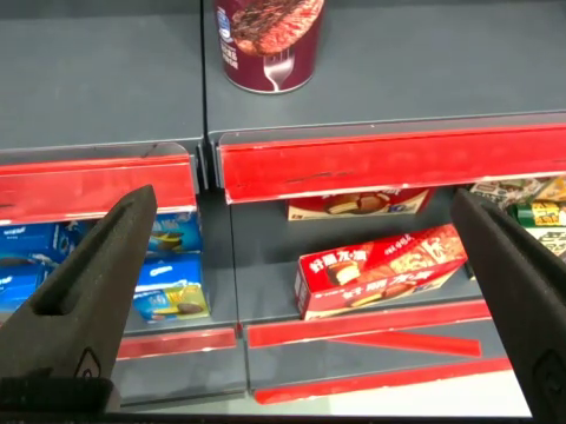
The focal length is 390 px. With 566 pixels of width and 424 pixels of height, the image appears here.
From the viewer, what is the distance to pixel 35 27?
0.316m

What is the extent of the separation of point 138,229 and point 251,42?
155mm

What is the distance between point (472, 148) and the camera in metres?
0.253

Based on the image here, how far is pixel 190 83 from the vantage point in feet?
0.947

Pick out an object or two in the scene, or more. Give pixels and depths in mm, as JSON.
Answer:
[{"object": "dark-red can", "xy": [265, 41], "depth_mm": 221}]

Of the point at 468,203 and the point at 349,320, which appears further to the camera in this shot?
the point at 349,320

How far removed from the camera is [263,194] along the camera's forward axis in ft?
0.817

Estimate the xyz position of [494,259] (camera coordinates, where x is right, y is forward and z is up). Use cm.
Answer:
(5.6, 10.1, -1.3)

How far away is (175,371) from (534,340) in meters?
0.827

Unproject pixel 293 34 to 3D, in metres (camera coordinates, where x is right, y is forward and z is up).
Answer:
(0.006, 0.220, 0.102)

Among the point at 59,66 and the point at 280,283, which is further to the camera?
the point at 280,283

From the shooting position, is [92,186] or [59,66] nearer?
[92,186]

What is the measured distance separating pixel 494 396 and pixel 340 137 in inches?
37.35

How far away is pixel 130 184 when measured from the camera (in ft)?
0.774

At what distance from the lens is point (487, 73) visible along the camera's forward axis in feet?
0.883

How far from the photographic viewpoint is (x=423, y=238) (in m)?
0.505

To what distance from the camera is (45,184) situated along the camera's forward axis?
23.0 cm

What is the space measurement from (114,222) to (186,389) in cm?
81.9
